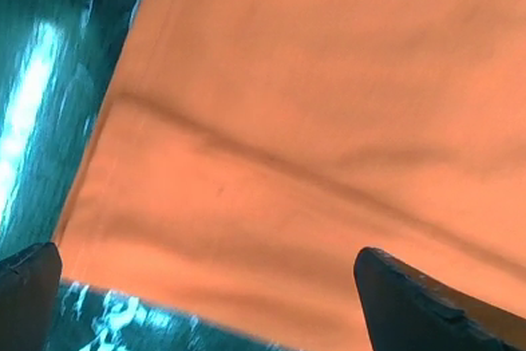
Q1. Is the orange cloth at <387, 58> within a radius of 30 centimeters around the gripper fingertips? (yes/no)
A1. yes

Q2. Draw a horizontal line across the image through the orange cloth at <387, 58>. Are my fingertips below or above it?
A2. below

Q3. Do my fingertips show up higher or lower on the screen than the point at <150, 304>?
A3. higher

